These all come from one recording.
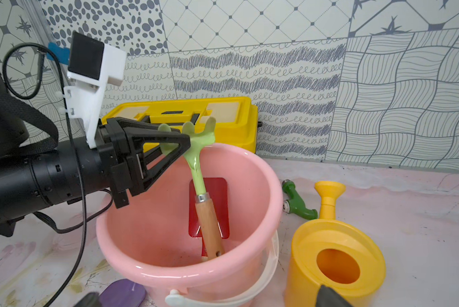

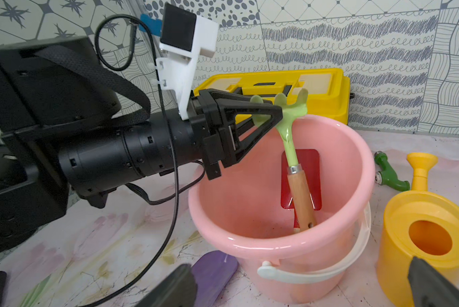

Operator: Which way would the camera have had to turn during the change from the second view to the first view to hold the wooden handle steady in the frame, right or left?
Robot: left
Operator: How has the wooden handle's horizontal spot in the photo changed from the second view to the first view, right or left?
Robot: left
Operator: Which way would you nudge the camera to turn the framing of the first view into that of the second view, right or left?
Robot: left
